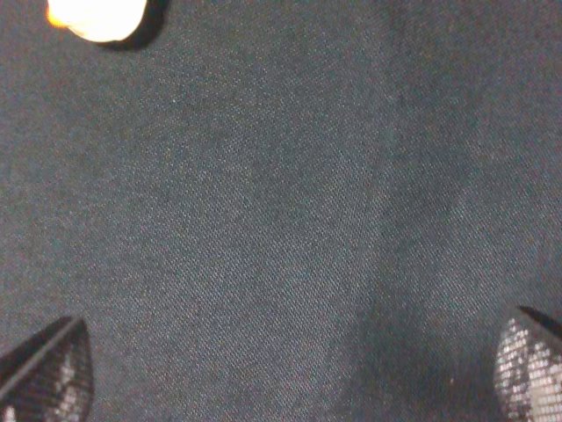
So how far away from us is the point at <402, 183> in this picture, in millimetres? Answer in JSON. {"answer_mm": 314}
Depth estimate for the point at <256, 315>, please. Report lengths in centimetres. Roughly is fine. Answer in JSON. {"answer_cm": 32}
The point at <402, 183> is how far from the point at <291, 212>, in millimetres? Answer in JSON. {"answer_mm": 67}
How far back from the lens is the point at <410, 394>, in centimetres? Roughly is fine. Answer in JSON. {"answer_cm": 33}
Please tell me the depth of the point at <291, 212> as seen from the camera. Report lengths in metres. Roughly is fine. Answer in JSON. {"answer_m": 0.31}
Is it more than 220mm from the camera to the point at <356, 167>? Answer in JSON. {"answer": true}
